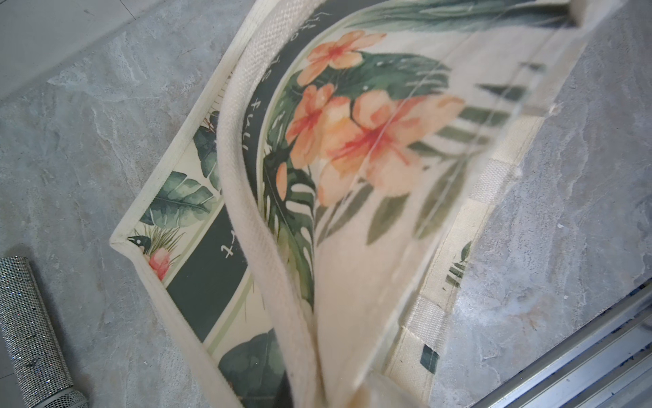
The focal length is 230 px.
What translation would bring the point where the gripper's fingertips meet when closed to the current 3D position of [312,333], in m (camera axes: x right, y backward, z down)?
(-0.003, -0.011, 0.003)

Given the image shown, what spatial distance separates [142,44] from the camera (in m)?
0.361

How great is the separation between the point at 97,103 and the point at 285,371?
17.91 inches

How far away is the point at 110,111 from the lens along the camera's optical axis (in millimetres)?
348

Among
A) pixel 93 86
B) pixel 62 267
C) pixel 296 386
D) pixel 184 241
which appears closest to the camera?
pixel 296 386

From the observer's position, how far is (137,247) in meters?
0.295

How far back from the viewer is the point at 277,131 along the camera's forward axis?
0.144 m

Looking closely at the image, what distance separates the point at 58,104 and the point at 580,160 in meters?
0.760

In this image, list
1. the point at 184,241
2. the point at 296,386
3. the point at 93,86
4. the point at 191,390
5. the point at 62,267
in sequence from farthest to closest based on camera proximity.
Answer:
the point at 93,86 > the point at 62,267 > the point at 191,390 > the point at 184,241 > the point at 296,386

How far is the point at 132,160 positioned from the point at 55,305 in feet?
0.684

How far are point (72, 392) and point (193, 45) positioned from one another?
466 mm

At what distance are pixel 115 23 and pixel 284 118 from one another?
1.463 feet

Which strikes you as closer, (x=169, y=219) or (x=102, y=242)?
(x=169, y=219)

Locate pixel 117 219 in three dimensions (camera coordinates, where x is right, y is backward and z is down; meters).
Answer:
(-0.284, -0.322, 0.010)

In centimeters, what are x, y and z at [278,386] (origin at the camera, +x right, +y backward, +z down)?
(-2.5, -14.6, 10.5)

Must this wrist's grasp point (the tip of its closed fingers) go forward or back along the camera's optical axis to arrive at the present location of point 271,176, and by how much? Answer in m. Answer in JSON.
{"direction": "forward", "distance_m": 0.043}

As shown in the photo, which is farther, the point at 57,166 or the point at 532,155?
the point at 57,166

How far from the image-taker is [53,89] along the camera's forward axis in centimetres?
35.9

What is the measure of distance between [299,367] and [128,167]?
1.274ft

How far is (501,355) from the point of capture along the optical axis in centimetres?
27.4

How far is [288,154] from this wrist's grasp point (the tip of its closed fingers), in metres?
0.093

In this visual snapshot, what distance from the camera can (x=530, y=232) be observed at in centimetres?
29.2

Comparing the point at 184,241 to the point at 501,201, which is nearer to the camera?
the point at 184,241

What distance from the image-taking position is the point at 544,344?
27.4 centimetres

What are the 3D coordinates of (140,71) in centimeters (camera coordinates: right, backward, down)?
(-27.7, -35.5, -20.4)

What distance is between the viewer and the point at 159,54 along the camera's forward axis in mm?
357

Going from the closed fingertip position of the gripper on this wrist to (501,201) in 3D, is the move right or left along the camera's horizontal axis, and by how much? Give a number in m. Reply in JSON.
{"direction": "right", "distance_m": 0.238}
